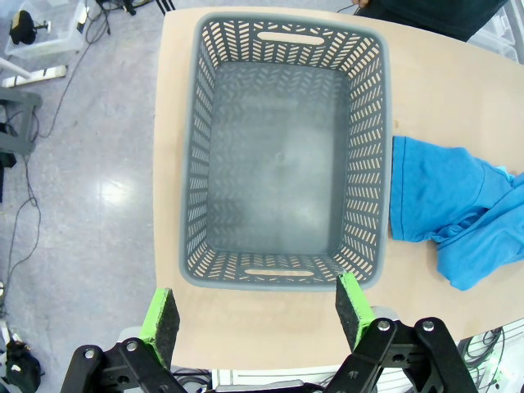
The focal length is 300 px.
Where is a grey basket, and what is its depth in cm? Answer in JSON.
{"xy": [288, 161], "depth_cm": 42.1}
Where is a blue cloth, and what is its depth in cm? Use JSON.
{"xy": [461, 202], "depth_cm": 39.1}
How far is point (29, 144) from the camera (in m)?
1.21
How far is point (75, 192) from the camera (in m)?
1.27
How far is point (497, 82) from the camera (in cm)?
42.9
